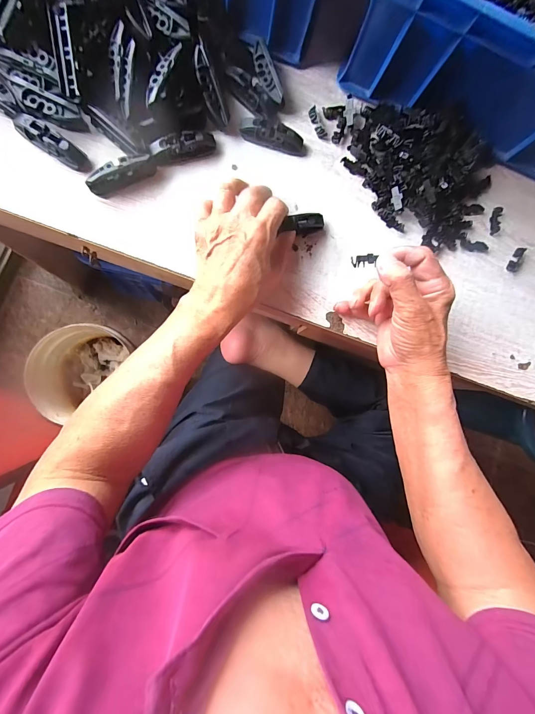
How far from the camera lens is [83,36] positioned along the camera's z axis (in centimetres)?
30.4

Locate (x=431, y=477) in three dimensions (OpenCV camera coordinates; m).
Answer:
(0.156, 0.114, 0.301)

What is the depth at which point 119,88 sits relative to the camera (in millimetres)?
316

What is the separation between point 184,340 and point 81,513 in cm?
16.5

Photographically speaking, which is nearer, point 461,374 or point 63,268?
point 461,374

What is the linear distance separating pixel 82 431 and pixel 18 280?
3.220ft

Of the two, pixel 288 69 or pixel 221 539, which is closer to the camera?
pixel 221 539

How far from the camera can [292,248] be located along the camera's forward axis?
14.27 inches

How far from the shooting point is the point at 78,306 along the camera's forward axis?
1028mm

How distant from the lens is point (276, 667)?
0.548 feet

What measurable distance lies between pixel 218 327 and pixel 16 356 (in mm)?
1056

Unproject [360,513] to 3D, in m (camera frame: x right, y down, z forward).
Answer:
(0.094, 0.159, 0.320)

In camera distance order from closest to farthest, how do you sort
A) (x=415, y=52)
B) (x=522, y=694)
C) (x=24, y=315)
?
(x=522, y=694)
(x=415, y=52)
(x=24, y=315)

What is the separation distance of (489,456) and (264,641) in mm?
1400

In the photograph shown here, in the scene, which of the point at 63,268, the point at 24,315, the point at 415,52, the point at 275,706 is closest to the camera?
the point at 275,706

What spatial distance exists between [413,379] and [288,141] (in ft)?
0.97

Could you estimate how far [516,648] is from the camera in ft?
0.73

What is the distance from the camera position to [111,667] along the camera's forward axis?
0.16 m

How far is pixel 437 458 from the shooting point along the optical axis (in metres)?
0.30

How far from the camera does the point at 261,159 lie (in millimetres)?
366

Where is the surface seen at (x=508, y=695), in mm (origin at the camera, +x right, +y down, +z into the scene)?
(142, 199, 186)

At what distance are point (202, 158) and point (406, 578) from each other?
0.45 metres

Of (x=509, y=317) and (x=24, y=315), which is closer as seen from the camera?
(x=509, y=317)
